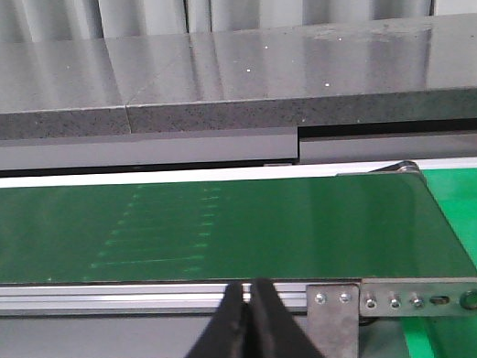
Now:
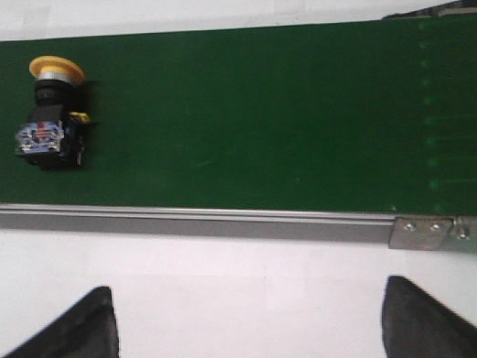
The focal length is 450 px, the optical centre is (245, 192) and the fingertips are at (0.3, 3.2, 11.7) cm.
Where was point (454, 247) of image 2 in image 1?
out of view
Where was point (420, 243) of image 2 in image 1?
[339, 339]
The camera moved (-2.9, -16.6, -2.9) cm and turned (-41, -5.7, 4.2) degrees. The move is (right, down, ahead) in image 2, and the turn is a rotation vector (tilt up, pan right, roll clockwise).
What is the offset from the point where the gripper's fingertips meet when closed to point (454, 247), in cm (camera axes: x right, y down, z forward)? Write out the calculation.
Same point in image 1: out of view, so can't triangulate
Depth ≈ 33.5 cm
Right of the camera = (x − centre x) × depth / focal length = (454 − 245) × 33.5 / 450 = 15.6 cm
Down from the camera = (y − centre y) × depth / focal length = (247 − 192) × 33.5 / 450 = 4.1 cm
Offset = (right, down, depth) − fingertips = (15.6, 4.1, 33.5) − (0.3, 3.2, 11.7) = (15.3, 0.9, 21.8) cm
Would closing now pinch that exact spot? no
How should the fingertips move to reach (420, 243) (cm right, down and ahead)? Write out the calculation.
Same point in image 1: (339, 339)
Lens distortion: small
Corrected for the turn = (339, 339) rotated by (41, 5.7, -4.2) degrees = (392, -9)
Parallax in y = -9 − 243 = -252 px
Pixels from centre = -9 − 192 = -201 px
Depth = (focal length × move down − pixels from centre × move ahead) / parallax = (450 × (-16.6) − (-201) × (-2.9)) / (-252) = (-7470 − 582.9) / (-252) = -8052.9 / (-252) = 32.0 cm
Right of the camera = (x − centre x) × depth / focal length = (420 − 245) × 32.0 / 450 = 12.4 cm
Down from the camera = (y − centre y) × depth / focal length = (243 − 192) × 32.0 / 450 = 3.6 cm
Offset = (right, down, depth) − fingertips = (12.4, 3.6, 32.0) − (0.3, 3.2, 11.7) = (12.1, 0.4, 20.3) cm
Would closing now pinch that exact spot? no
